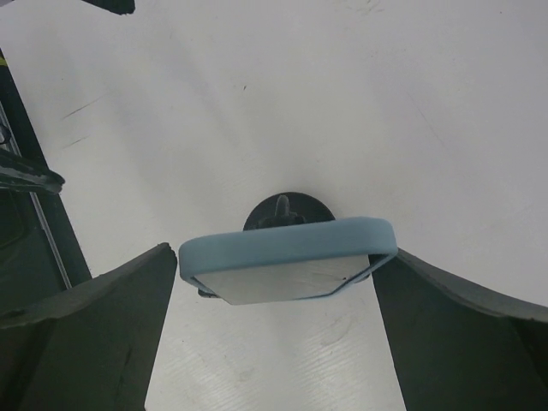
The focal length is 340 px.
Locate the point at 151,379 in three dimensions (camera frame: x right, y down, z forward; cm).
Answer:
(-13.7, 18.9, 36.9)

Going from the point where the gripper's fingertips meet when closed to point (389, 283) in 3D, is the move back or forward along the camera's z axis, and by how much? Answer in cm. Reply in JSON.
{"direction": "back", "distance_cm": 2.4}

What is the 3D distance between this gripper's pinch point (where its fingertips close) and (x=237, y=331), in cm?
25.6

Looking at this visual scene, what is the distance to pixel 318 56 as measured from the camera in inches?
16.98

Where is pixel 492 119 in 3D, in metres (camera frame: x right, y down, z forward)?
(0.263, -0.109, 0.400)

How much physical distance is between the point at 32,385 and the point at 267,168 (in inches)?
13.98

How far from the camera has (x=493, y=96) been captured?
405 mm

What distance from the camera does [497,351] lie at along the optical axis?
0.065 meters

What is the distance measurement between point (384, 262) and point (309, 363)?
0.276 meters

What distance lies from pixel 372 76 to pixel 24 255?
48.6 cm

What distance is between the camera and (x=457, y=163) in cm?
39.3

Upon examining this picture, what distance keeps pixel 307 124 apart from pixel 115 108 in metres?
0.254

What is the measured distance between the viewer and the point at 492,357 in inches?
2.60

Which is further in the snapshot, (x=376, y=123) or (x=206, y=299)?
(x=376, y=123)

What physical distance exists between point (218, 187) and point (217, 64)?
0.167m

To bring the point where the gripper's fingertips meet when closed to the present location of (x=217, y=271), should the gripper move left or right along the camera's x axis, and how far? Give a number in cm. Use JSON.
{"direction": "left", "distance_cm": 1.7}

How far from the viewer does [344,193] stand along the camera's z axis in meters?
0.395

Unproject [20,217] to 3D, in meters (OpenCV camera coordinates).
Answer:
(-0.315, 0.010, 0.410)

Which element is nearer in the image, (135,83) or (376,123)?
(376,123)

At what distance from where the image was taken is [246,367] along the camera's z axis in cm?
36.5

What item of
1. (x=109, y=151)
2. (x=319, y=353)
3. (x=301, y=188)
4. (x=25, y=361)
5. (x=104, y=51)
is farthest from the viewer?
(x=104, y=51)

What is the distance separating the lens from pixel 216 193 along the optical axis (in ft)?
1.329

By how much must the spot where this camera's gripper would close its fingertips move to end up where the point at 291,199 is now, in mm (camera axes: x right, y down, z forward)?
(21, -29, 242)

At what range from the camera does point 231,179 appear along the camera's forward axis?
1.335ft

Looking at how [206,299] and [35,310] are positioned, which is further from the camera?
[206,299]

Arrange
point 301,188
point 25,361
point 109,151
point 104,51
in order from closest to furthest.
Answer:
point 25,361 < point 301,188 < point 109,151 < point 104,51

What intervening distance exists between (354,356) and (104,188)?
1.172 feet
